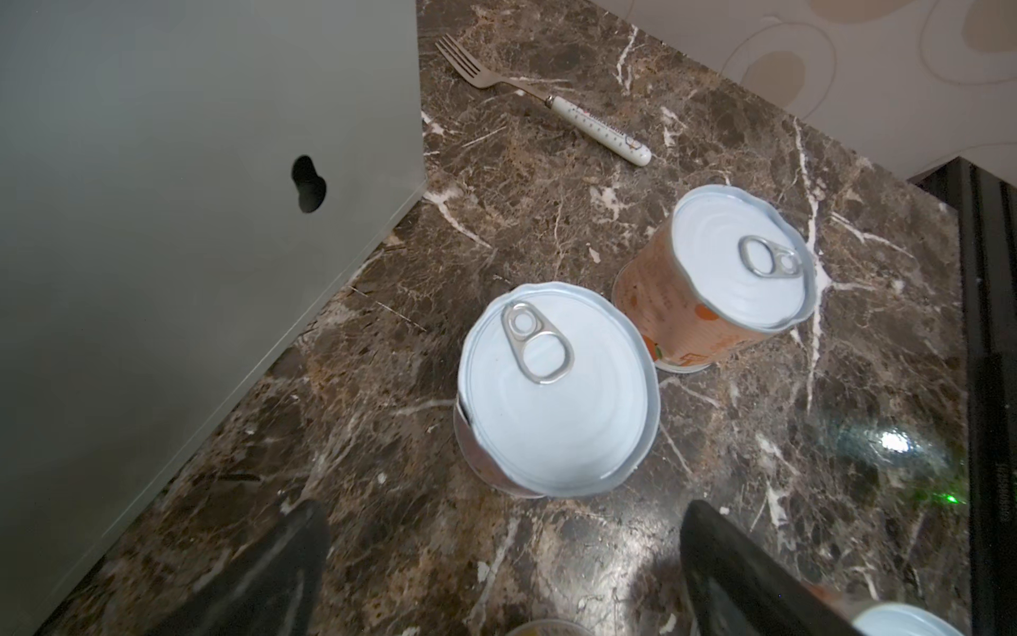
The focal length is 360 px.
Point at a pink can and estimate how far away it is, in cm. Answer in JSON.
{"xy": [555, 386], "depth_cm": 12.9}
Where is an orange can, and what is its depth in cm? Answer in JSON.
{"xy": [743, 264], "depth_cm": 16.6}
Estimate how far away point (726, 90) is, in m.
0.326
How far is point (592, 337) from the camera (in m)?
0.140
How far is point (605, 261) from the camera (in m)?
0.229
